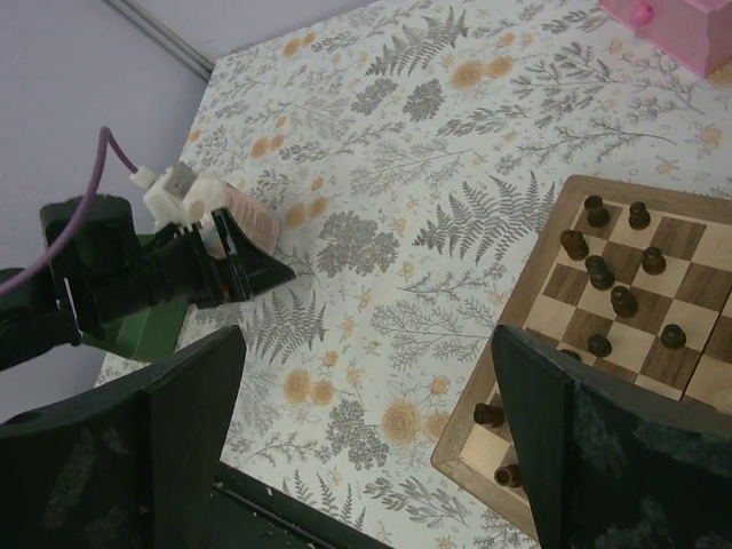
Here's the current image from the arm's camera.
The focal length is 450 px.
Picture-wise, does getting the board @ <555, 303> to the dark pawn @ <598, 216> require moving it down or up? -> up
Would moving the gripper ahead by 10 cm carry its fingertips past the dark pawn? (yes/no) -> no
Lateral alignment with the dark pawn: which direction should the gripper move? -> right
is the robot hand on the right or left of the board @ <555, 303> in this shot? -> left
